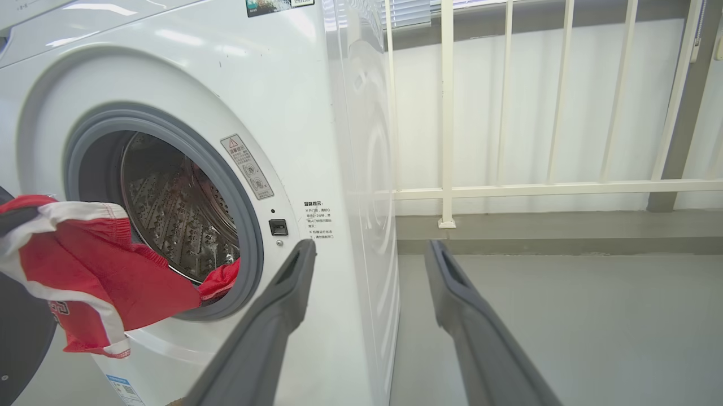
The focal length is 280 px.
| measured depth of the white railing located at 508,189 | 103.6 cm |
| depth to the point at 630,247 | 91.6 cm |
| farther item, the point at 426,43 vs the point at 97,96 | The point at 426,43 |
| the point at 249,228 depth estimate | 35.1 cm |
